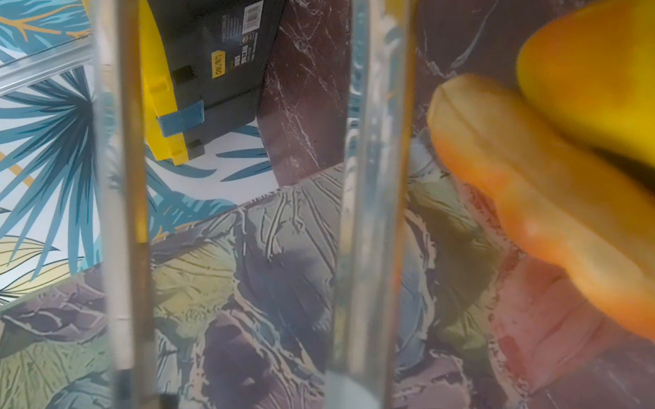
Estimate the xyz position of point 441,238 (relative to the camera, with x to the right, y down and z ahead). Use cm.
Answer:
(4.5, 1.3, 17.7)

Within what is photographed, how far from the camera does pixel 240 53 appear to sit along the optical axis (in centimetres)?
41.5

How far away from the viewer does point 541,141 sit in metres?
0.112

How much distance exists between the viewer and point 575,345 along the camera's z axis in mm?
181

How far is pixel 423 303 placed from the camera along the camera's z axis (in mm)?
168

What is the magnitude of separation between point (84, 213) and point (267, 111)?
37.7cm

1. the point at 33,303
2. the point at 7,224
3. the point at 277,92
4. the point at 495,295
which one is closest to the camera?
the point at 33,303

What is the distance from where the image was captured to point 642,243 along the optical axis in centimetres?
10.5

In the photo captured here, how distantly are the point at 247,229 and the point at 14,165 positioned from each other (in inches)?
26.33

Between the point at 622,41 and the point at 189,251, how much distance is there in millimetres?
144

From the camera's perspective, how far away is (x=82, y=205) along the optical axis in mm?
628

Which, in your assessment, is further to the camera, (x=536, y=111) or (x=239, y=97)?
(x=239, y=97)

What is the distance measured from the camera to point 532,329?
0.177 meters

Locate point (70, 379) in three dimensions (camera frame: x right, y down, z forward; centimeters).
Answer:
(-9.9, 6.4, 13.6)

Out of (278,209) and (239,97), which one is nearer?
(278,209)

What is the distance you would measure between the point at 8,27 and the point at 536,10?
0.643m

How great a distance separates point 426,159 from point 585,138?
80 millimetres

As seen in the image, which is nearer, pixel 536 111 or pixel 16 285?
pixel 536 111

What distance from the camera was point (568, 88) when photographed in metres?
0.110

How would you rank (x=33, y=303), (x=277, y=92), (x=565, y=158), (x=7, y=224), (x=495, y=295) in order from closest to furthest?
1. (x=565, y=158)
2. (x=33, y=303)
3. (x=495, y=295)
4. (x=277, y=92)
5. (x=7, y=224)

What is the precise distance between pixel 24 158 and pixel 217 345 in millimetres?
673

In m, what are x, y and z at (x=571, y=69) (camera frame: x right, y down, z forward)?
(0.058, -0.031, 0.109)

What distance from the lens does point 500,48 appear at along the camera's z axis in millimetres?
203
